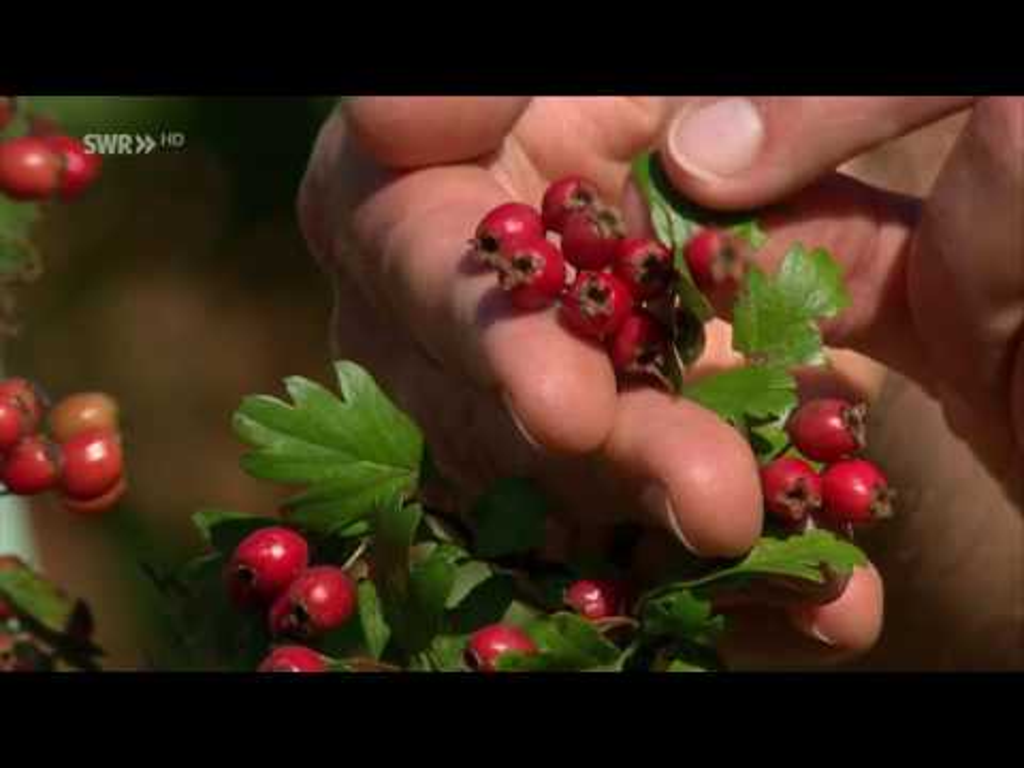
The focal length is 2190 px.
I'm wondering whether the small red fruit on branch seen at (314, 604) is less wide than 0.019 meters.
Answer: Yep
Measure longest side of the small red fruit on branch seen at (314, 604). Measure in metres. A rough figure will do.
Answer: 0.01 meters
Estimate the true distance between the green leaf seen at (784, 562) and the small red fruit on branch seen at (314, 604). Measure in metres. A rough figure will do.
Answer: 0.06 meters
